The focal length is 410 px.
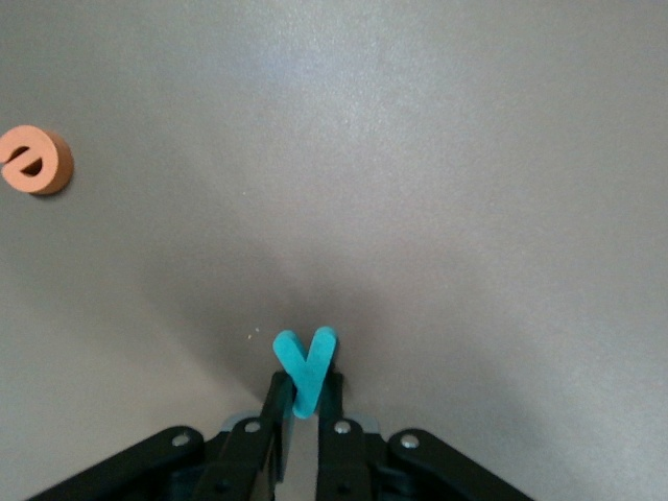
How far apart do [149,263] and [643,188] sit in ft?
0.611

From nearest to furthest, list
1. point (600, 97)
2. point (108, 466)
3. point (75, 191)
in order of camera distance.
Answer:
point (108, 466), point (600, 97), point (75, 191)

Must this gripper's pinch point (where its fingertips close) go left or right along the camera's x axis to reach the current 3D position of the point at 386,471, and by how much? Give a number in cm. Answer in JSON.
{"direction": "right", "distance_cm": 2.4}

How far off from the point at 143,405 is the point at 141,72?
0.133 meters

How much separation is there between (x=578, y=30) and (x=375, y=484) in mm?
161

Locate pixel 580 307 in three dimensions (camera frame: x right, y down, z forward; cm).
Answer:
(9.0, 2.0, 14.7)

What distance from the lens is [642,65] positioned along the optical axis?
0.139 meters

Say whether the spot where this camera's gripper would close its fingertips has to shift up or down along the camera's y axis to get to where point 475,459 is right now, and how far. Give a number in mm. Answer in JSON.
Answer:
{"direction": "down", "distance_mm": 21}

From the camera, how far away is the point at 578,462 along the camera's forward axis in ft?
0.497

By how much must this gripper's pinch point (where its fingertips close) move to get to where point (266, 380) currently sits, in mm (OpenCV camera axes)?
(-17, -9, -4)

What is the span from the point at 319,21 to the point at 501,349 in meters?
0.139

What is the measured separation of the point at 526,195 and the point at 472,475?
0.096 metres

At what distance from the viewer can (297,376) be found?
0.150 meters

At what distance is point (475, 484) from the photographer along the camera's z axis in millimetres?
94

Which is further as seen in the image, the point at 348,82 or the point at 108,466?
the point at 348,82

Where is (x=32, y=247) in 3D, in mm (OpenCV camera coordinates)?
(-125, -2, 165)

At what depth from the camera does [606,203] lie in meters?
0.143

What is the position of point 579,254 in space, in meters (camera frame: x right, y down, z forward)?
(0.088, 0.001, 0.145)

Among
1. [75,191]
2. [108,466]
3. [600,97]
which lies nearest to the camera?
[108,466]

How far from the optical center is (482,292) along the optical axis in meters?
0.150

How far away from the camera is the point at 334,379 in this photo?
15.1 centimetres

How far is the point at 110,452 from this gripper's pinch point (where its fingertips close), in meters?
0.089

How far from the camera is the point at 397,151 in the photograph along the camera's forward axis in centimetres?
14.8

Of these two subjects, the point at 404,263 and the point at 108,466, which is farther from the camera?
the point at 404,263

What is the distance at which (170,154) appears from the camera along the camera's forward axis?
0.512ft

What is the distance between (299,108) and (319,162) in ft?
0.071
